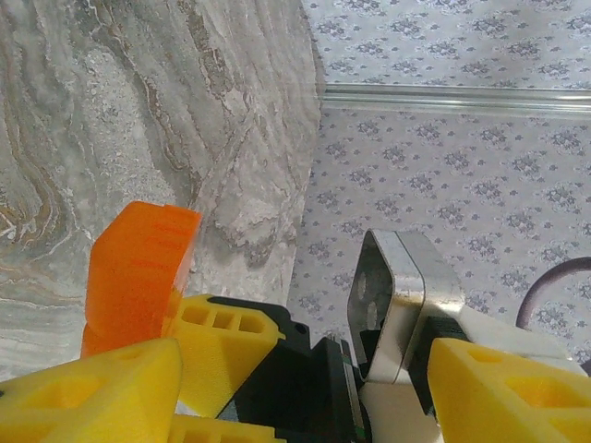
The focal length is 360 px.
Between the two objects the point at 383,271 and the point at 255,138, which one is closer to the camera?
the point at 383,271

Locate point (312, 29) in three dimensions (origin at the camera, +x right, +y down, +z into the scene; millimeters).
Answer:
(23, -350, 652)

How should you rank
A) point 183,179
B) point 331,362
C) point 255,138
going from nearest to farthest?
point 331,362
point 183,179
point 255,138

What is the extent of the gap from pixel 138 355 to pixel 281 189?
535mm

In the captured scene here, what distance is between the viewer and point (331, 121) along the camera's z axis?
843 millimetres

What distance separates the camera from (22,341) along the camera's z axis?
217 millimetres

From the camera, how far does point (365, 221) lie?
0.777 meters

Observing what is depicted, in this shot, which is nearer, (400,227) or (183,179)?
(183,179)

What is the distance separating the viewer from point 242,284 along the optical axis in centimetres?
50.9

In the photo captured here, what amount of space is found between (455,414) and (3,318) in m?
0.239

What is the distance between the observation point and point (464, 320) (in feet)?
0.338

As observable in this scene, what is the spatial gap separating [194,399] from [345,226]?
2.120 feet

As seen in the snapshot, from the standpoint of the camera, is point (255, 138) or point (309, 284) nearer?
point (255, 138)

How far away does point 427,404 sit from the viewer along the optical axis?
103mm

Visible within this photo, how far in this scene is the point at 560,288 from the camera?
2.193ft

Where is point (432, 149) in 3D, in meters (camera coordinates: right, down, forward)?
(0.283, -0.154, 0.772)

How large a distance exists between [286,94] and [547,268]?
0.580 metres

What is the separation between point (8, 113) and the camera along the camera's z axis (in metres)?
0.193

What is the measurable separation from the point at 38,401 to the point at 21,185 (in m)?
0.189

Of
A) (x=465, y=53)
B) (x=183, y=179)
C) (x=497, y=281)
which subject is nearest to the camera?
(x=183, y=179)

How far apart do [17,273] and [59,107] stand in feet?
0.336

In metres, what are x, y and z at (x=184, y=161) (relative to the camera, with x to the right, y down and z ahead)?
(-0.110, -0.057, 0.345)

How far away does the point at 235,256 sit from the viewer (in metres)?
0.477
